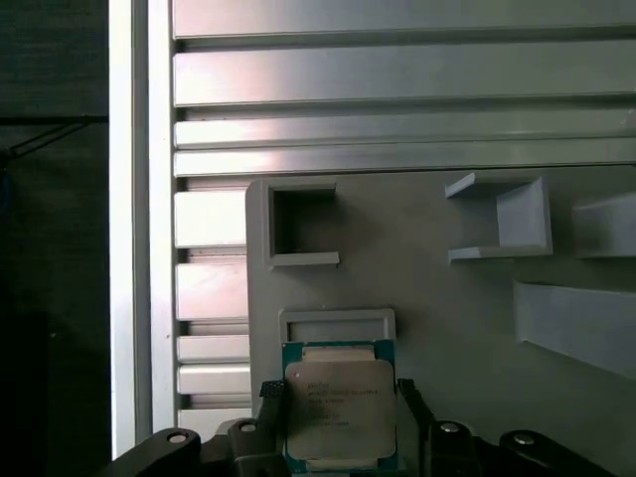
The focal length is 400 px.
how about the small raised bracket seen at x=338, y=322, is it farther than 0.5 metres from the camera
=> No
Which is the more distant of the cpu seen at x=338, y=402 and the grey fixture plate seen at x=448, y=318?
=> The grey fixture plate
How distant is the cpu seen at x=338, y=402 from the grey fixture plate seen at x=448, y=318?
=> ~0.087 metres
Which lies at the greater depth: pixel x=330, y=388 or pixel x=282, y=187?
=> Pixel x=282, y=187
Camera-to-pixel x=313, y=43 range?
=> ~0.227 metres
Hey, which is nearer the camera, pixel x=464, y=342 or pixel x=479, y=181?
=> Pixel x=479, y=181
What's the z-distance of pixel x=305, y=410 from the camera?
=> ~0.151 metres
Estimate the distance from the camera to pixel x=614, y=16.
=> ~0.222 metres
